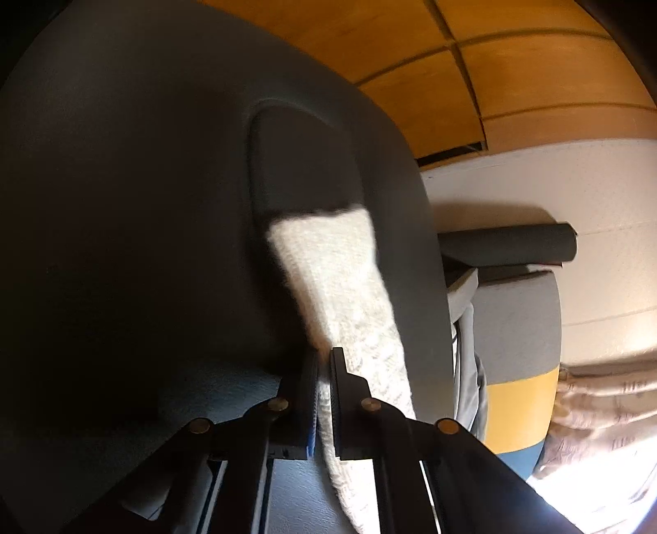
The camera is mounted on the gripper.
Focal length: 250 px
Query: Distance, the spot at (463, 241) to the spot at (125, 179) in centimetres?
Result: 97.3
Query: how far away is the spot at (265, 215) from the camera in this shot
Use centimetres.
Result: 12.4
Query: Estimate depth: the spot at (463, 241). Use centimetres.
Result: 82.6
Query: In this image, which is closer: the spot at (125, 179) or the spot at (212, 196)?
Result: spot at (125, 179)
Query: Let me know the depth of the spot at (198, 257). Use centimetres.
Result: 9.7
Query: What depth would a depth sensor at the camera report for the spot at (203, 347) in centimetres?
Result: 9.2
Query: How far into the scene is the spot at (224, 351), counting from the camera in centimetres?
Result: 9.7
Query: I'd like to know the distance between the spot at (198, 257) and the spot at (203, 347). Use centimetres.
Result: 3.7
